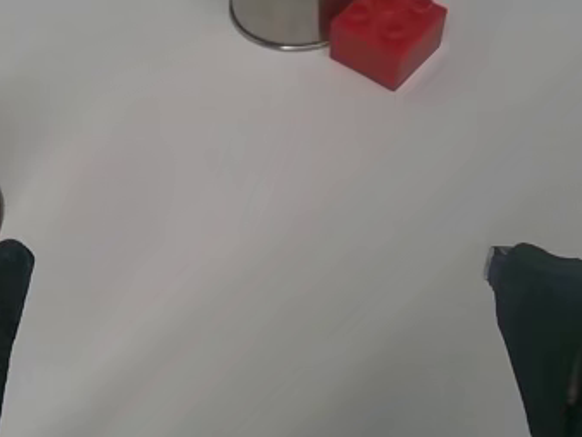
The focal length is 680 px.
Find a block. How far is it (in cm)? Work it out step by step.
Pixel: (388, 30)
Opposite edges: (344, 8), (429, 54)
Apparent size = √((429 - 344)² + (54 - 8)²) = 97 px
True size ≈ 3.6 cm
Depth = focal length · true size / apparent size = 680 · 3.6 / 97 = 25.2 cm
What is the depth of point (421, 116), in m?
0.244
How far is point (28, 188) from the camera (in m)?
0.256
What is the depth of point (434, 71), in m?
0.254
